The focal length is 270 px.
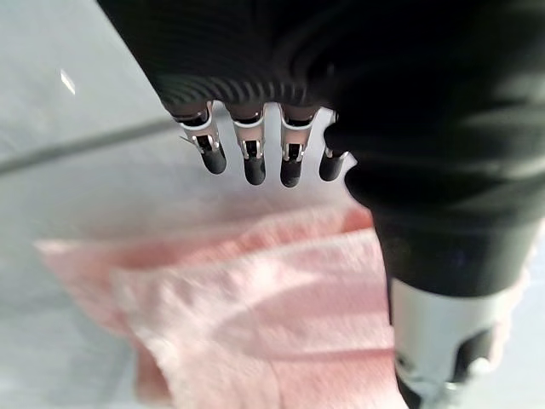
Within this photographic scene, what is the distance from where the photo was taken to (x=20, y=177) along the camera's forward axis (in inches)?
10.00

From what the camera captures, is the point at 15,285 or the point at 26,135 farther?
the point at 15,285

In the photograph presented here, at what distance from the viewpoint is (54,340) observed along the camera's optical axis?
386 millimetres

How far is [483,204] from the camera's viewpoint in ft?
0.173

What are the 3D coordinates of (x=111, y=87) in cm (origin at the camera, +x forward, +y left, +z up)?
(22.0, 13.8, 10.9)

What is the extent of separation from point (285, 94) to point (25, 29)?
24.5cm

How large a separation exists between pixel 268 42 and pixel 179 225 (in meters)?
0.251

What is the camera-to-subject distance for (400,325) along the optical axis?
87 millimetres

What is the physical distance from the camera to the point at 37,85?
214 millimetres

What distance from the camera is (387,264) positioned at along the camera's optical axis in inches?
3.03

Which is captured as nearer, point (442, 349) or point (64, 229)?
point (442, 349)

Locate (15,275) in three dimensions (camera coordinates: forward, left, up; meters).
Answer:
(0.319, 0.316, -0.067)

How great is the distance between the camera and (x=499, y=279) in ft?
0.200

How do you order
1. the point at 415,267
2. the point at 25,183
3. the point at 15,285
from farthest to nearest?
the point at 15,285, the point at 25,183, the point at 415,267

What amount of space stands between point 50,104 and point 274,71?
0.819ft

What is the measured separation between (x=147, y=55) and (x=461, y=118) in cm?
7.7

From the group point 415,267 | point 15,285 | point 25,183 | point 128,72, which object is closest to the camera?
point 415,267

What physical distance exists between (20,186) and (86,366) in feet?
1.030

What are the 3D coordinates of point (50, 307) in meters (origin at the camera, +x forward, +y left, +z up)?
(0.350, 0.299, -0.115)

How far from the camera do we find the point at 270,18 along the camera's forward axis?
0.184 ft

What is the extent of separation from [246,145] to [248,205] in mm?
105

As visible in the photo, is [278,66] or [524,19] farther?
[278,66]

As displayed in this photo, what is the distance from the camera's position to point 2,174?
25.1cm
